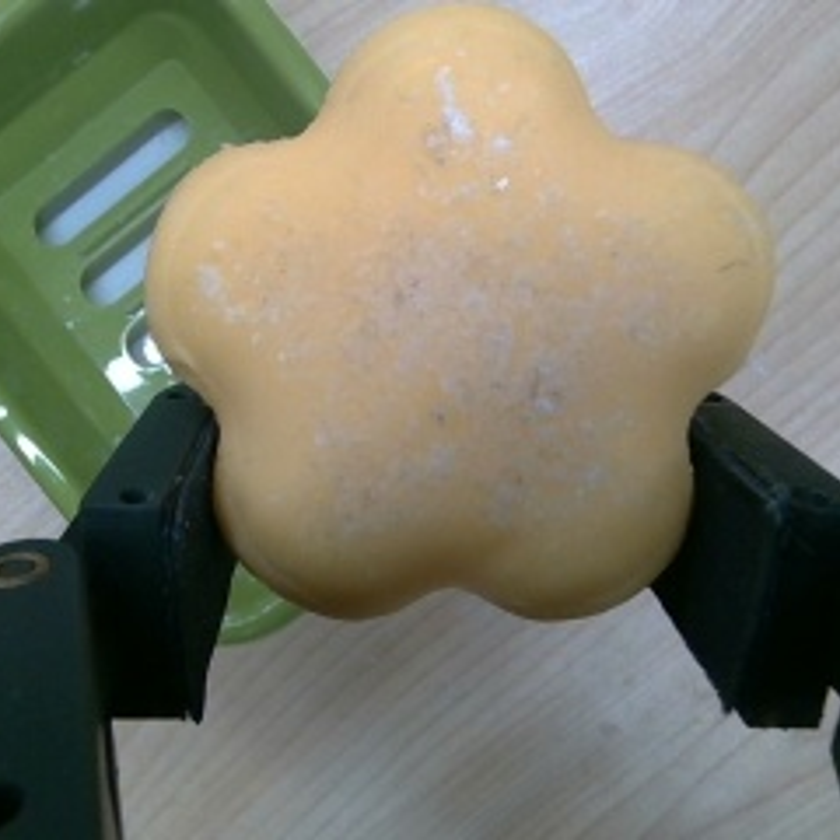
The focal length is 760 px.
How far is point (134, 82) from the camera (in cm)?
17.3
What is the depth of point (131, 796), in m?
0.187
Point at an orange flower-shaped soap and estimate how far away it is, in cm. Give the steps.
Pixel: (456, 281)
Edges: (215, 158), (683, 526)
Size in the image = √((683 − 215)² + (526 − 158)²) = 595 px
True size ≈ 6.0 cm
Depth = focal length × true size / size in the image = 760 × 6.0 / 595 = 7.7 cm
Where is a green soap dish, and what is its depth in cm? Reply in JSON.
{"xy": [19, 155], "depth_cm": 17.3}
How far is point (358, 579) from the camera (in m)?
0.074
